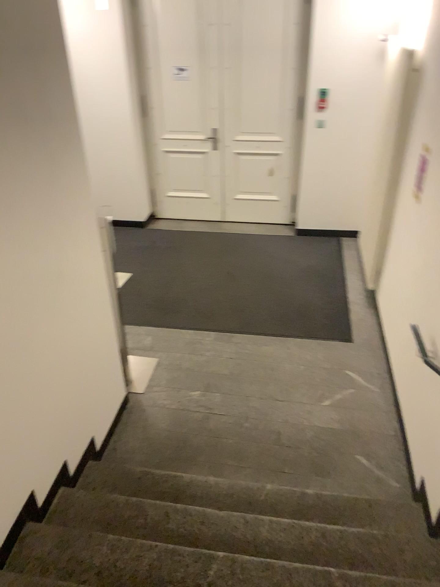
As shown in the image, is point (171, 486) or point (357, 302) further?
point (357, 302)

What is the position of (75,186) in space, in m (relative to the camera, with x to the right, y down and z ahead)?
(-0.72, -0.51, 2.43)

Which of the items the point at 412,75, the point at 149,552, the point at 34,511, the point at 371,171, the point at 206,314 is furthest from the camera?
the point at 206,314

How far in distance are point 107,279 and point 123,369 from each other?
2.70 ft

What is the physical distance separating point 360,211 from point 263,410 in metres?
2.03

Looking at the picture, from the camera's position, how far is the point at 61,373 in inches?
98.7

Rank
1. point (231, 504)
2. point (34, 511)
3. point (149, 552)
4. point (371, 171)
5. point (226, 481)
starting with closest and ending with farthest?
point (149, 552) < point (34, 511) < point (231, 504) < point (226, 481) < point (371, 171)

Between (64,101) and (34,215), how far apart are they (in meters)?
0.59

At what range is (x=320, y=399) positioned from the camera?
11.6 ft

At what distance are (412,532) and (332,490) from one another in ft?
1.52

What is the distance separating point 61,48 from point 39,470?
198 cm

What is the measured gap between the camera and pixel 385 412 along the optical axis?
11.1ft

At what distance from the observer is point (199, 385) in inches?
144

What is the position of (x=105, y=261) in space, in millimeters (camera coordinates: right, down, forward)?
(-712, -161, 3043)

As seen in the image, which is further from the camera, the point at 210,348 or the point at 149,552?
the point at 210,348

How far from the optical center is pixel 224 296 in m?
4.72

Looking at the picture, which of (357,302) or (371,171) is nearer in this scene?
(371,171)

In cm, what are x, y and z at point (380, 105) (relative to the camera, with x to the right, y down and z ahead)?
(122, -137, 366)

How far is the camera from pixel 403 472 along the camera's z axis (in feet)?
9.39

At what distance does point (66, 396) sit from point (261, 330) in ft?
6.67

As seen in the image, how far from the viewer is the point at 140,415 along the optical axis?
340 cm

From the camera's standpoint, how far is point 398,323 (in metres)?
3.08

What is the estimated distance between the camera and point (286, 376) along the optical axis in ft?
12.3
